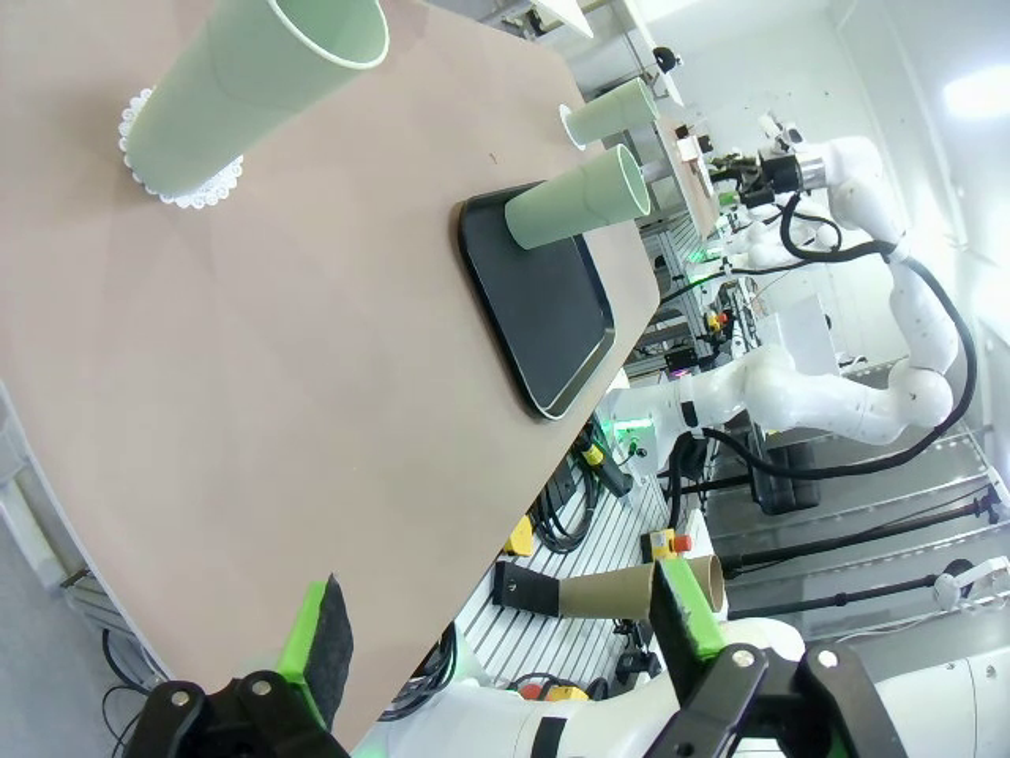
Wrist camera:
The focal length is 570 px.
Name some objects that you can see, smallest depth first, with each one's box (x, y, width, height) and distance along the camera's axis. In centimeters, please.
- light green cup: [126, 0, 264, 197]; 21.2 cm
- white lace coaster: [118, 88, 125, 122]; 33.4 cm
- light green cup: [505, 145, 145, 105]; 57.5 cm
- yellow emergency stop box: [544, 685, 45, 16]; 68.5 cm
- black tray: [458, 185, 156, 233]; 70.8 cm
- beige cup: [686, 556, 42, 57]; 73.6 cm
- yellow emergency stop box: [503, 515, 30, 41]; 76.4 cm
- beige cup: [559, 564, 96, 57]; 78.3 cm
- light green cup: [560, 77, 98, 71]; 91.3 cm

